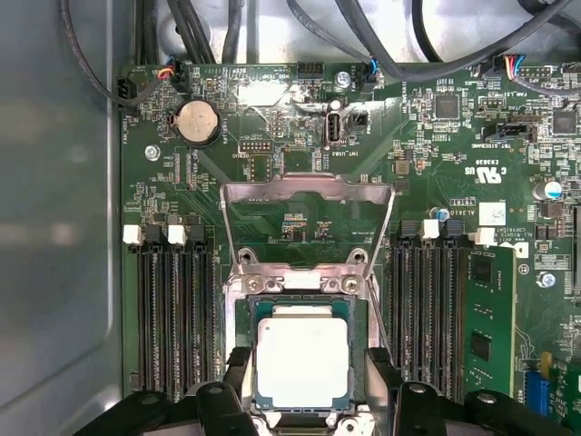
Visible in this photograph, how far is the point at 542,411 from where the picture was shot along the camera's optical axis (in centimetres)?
16.7

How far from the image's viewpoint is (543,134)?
0.176 metres

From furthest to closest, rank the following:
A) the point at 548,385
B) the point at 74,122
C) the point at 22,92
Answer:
the point at 548,385 → the point at 74,122 → the point at 22,92

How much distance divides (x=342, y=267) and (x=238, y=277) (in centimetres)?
5.1

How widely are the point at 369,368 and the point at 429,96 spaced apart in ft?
0.427

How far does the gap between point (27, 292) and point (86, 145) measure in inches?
2.62

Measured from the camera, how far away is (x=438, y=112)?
0.177 m

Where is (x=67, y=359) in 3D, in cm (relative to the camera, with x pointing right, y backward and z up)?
(-8.7, -14.1, -5.4)

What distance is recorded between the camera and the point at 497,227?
0.581 feet

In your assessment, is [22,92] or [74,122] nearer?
[22,92]

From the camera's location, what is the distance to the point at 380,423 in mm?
120

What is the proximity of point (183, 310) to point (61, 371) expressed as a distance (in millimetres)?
56

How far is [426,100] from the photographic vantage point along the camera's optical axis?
177 mm

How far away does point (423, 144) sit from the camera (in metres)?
0.177

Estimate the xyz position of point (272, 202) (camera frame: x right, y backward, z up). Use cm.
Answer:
(-0.8, -17.8, 1.0)

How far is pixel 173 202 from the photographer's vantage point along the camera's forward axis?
0.587 feet

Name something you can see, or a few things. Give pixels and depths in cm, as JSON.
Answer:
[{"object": "cpu", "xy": [303, 357], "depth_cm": 17.1}]

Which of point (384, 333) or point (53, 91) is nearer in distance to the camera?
point (53, 91)
